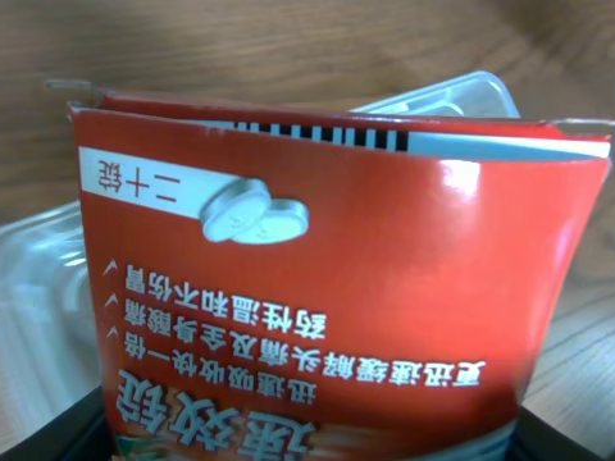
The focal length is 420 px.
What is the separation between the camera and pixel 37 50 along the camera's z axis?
25.1 cm

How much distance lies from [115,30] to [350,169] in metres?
0.290

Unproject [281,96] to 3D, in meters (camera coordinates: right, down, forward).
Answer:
(-0.020, -0.102, 0.318)

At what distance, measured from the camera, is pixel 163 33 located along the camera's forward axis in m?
0.287

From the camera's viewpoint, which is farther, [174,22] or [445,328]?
[174,22]

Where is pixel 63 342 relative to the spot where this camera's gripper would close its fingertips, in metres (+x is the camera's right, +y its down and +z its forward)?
(-0.137, 0.032, 0.140)

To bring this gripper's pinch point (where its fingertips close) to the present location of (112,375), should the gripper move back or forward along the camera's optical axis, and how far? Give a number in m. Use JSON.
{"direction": "back", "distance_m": 0.031}

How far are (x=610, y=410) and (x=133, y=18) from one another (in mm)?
542

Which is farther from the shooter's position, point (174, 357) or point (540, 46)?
point (540, 46)

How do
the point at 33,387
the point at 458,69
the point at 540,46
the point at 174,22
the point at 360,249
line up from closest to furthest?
the point at 360,249
the point at 33,387
the point at 174,22
the point at 458,69
the point at 540,46

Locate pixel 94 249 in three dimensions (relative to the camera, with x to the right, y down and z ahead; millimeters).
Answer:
(-32, 3, 60)

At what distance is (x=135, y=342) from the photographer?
0.199 ft

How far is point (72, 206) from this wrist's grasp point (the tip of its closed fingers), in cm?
21.1

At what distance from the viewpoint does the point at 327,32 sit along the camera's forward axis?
344 mm

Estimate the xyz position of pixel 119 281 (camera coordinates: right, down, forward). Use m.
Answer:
(-0.028, 0.007, 0.060)

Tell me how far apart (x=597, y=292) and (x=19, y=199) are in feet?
1.676

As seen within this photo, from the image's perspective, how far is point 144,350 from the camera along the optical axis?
6.1 centimetres

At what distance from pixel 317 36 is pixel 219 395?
0.335 metres

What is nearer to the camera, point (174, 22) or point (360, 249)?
point (360, 249)

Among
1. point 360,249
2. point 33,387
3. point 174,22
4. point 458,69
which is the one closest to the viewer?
point 360,249

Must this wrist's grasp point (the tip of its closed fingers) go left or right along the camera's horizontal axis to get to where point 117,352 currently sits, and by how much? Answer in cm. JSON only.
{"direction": "left", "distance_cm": 2.3}

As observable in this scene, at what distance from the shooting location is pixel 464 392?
5.9 cm

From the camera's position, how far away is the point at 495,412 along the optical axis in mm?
61

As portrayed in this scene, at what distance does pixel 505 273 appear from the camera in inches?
2.18

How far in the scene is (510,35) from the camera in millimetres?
437

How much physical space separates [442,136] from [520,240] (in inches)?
0.66

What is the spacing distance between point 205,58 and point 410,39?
0.192 metres
